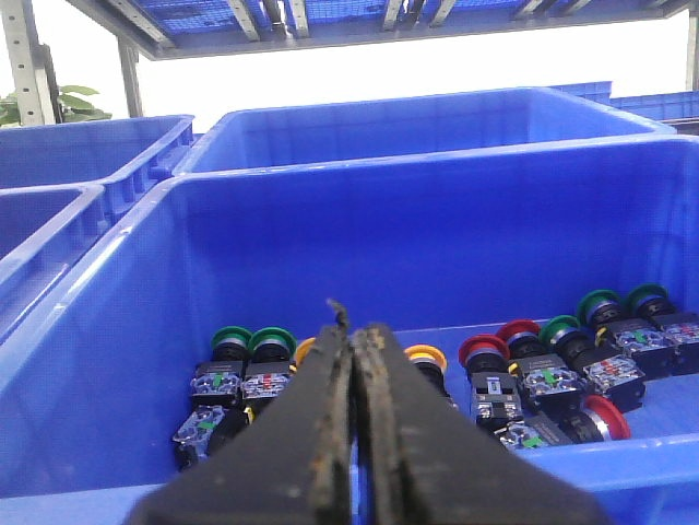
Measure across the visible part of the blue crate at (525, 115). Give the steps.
Actual size ≈ 42.4 cm
Edges: (196, 144), (613, 109)
Size in the image = √((613 - 196)² + (144 - 109)²) = 418 px
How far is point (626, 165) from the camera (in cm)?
43.0
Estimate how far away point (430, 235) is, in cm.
44.4
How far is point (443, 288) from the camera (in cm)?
46.4
